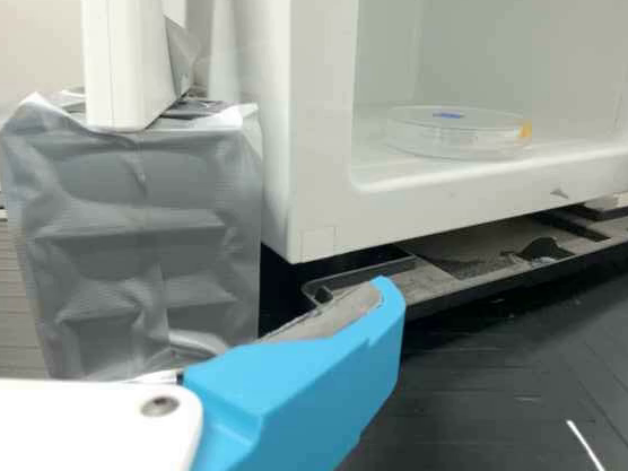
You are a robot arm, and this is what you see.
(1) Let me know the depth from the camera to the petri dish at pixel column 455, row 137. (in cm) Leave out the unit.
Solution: 30
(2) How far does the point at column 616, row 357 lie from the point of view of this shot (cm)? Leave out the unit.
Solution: 25
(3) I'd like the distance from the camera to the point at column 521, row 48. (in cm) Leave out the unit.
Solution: 45
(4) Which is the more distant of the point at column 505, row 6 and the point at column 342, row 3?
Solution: point at column 505, row 6
